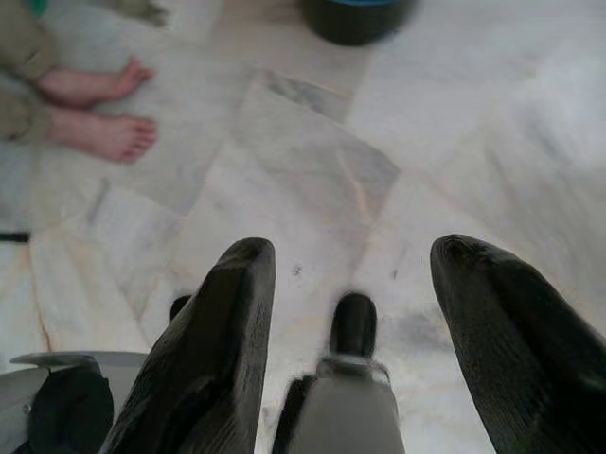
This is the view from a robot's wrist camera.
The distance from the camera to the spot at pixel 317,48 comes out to 0.751 m.
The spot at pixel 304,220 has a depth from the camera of 0.701 m.
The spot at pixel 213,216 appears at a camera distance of 0.733 m.
